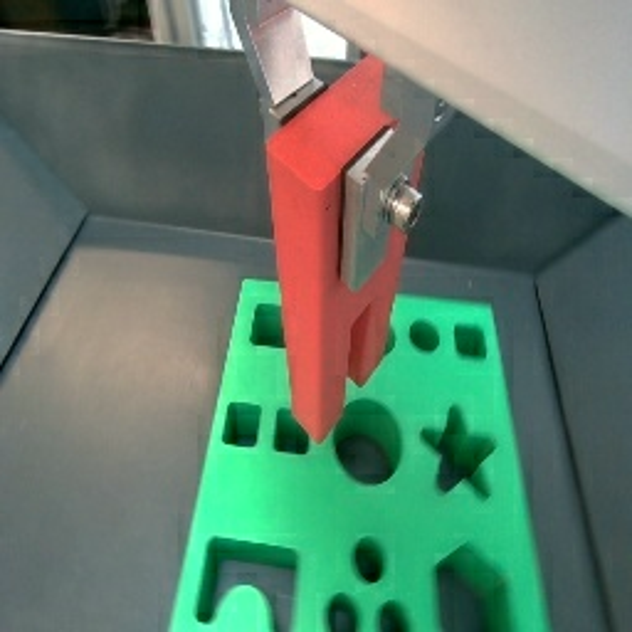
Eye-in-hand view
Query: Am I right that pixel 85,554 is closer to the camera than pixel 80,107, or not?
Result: Yes.
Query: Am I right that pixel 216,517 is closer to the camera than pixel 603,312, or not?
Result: Yes.
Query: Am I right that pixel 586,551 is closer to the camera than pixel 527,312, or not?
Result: Yes.
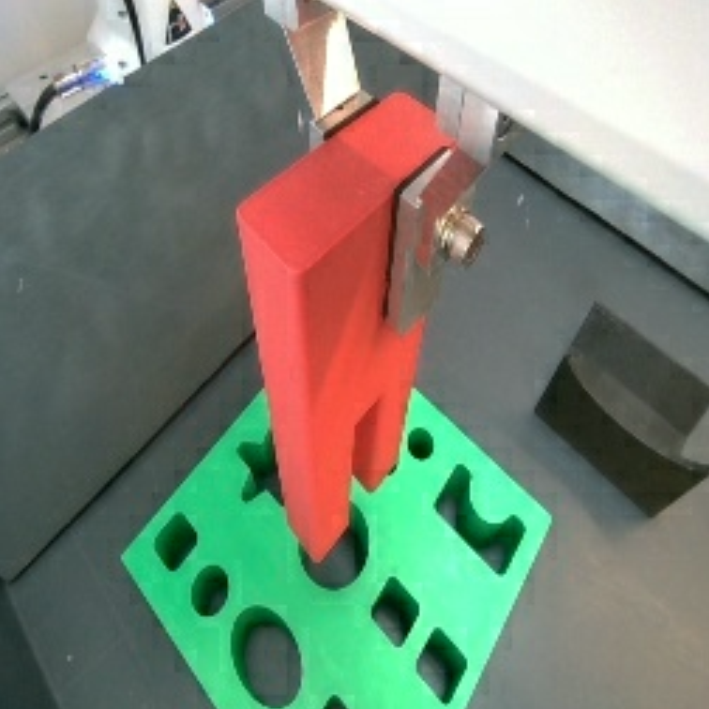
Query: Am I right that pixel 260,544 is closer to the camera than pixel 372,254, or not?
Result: No.
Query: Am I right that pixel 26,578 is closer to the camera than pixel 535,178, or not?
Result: Yes.
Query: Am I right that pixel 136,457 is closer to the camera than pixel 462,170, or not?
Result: No.
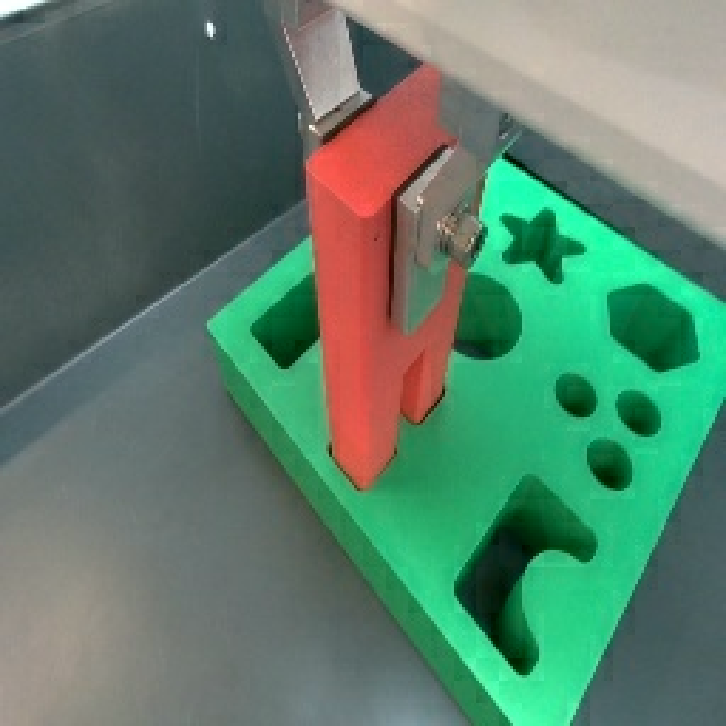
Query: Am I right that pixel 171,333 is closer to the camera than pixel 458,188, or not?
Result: No.
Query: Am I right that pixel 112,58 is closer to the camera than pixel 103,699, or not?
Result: No.
